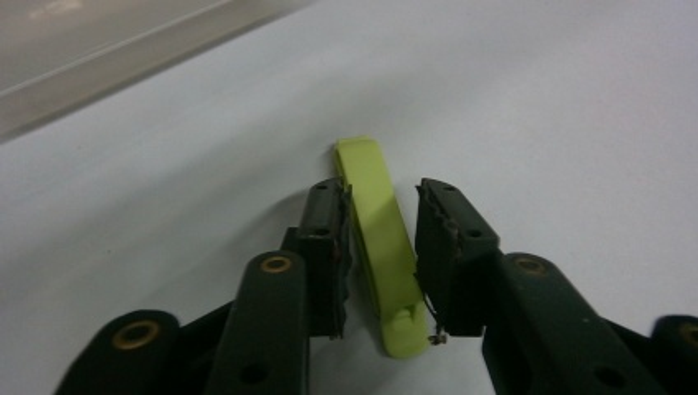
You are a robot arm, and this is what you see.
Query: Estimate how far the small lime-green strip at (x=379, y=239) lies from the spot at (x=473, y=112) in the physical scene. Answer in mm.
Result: 70
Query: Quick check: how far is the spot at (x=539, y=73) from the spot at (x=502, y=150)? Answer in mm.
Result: 42
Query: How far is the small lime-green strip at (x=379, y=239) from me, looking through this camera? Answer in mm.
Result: 89
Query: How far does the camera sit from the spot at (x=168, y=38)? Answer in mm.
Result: 121
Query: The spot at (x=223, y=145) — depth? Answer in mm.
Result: 112
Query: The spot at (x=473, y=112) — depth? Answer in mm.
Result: 131
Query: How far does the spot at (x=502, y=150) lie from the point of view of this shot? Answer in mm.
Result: 127
